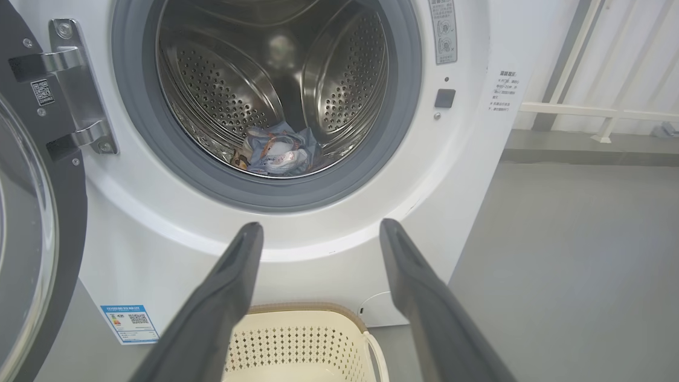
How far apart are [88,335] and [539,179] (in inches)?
59.24

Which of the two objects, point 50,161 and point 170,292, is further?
point 170,292

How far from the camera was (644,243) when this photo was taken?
0.89 metres

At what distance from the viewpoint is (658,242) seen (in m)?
0.91

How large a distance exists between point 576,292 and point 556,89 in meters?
1.02

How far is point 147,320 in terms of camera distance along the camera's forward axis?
46.0 centimetres

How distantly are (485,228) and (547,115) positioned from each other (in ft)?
3.04

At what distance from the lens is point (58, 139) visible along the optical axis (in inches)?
9.83

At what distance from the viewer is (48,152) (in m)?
0.23

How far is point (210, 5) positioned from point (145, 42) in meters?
0.31

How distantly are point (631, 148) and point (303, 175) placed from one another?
1.74m

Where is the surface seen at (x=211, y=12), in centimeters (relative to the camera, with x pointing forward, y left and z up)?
(51.2, 23.7, 33.2)

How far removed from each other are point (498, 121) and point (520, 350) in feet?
1.57

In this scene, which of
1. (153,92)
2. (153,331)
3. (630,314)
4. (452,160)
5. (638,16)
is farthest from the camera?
(638,16)

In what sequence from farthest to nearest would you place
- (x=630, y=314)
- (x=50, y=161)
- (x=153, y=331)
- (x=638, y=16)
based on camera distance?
(x=638, y=16)
(x=630, y=314)
(x=153, y=331)
(x=50, y=161)

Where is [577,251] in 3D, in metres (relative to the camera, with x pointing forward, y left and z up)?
(0.843, -0.682, -0.174)

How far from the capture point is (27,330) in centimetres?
17.7

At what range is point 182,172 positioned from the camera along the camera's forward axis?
0.35 meters

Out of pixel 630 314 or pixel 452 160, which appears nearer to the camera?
pixel 452 160

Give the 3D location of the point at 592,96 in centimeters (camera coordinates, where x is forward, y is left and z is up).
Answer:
(134.0, -118.9, 44.3)

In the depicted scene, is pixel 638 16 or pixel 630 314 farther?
pixel 638 16

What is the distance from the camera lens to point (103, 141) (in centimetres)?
30.4

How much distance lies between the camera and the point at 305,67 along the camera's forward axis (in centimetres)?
60.3
